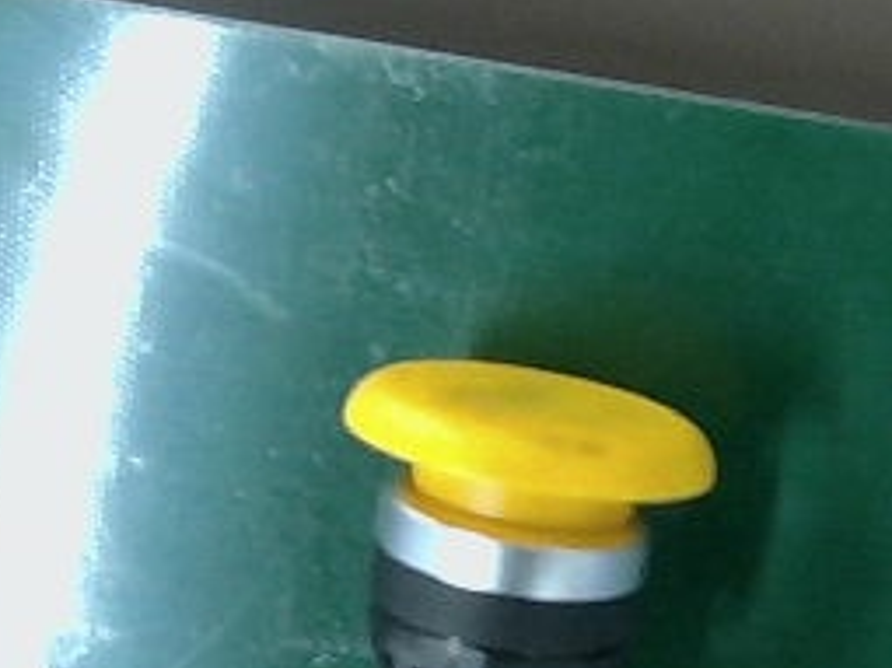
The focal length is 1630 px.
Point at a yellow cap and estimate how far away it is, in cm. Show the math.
Pixel: (536, 456)
Opposite edges: (343, 413), (701, 493)
Size in the image = √((701 − 343)² + (493 − 413)²) = 367 px
Physical size ≈ 3.9 cm
Depth = focal length × physical size ÷ size in the image = 1630 × 3.9 ÷ 367 = 17.3 cm
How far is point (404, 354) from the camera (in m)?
0.192
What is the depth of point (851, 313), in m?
0.186
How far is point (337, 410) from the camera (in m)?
0.194
